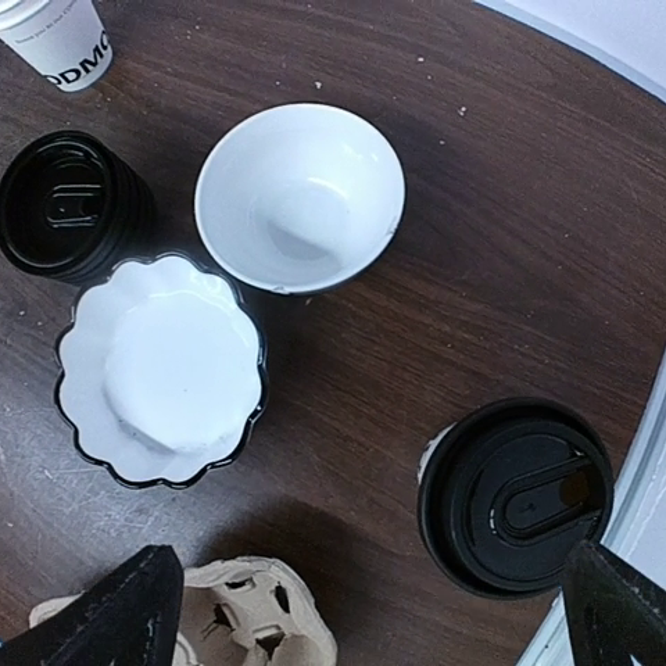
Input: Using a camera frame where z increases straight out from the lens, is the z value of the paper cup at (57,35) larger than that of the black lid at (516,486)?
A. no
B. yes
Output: B
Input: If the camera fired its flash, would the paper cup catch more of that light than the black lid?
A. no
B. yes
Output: A
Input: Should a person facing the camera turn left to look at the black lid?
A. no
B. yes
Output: B
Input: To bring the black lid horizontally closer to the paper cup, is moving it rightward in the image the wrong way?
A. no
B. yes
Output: B
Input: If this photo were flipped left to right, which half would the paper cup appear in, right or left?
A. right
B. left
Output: A
